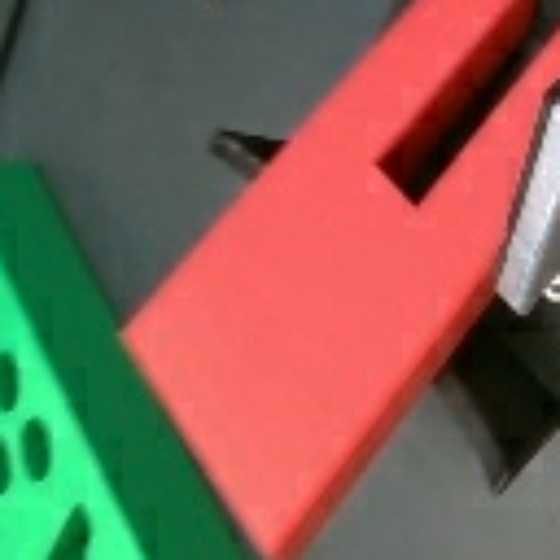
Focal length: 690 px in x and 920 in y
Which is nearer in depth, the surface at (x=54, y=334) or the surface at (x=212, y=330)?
the surface at (x=212, y=330)

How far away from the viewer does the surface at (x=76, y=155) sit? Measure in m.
0.378 m

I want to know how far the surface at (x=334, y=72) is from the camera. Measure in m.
0.283 m

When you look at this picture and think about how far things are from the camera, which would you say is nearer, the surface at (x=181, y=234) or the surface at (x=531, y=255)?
the surface at (x=531, y=255)

